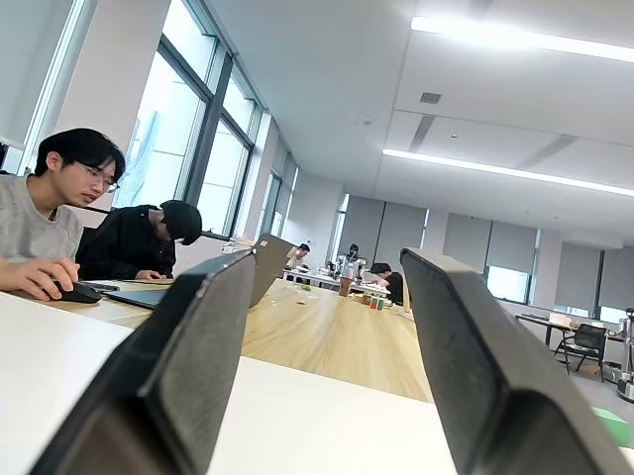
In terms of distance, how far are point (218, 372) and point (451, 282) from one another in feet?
0.20

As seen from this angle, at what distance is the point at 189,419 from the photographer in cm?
6.4

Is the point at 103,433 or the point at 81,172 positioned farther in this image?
the point at 81,172

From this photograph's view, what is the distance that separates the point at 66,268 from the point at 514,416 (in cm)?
73.0

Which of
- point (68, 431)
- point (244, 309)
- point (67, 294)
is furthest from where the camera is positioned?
point (67, 294)

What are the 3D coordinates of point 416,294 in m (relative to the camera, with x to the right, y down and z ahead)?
(0.028, 0.012, 0.089)

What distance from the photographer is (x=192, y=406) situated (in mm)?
65

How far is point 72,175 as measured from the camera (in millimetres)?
875

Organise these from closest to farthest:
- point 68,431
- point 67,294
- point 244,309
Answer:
point 68,431, point 244,309, point 67,294

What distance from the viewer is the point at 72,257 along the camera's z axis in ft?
3.23

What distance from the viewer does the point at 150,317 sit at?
0.06m

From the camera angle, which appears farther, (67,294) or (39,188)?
(39,188)

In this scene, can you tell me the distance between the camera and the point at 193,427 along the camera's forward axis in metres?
0.07

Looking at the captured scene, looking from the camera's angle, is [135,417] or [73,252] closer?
[135,417]

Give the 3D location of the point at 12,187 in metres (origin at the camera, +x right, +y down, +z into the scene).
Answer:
(-0.862, -0.184, 0.830)

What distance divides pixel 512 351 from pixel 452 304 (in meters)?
0.01

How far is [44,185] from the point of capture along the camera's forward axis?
2.857 feet

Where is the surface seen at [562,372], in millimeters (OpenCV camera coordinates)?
(45, 22, 56)

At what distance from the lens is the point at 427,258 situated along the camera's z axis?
83 millimetres

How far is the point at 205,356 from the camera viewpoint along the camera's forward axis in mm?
70

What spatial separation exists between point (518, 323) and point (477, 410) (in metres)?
0.02
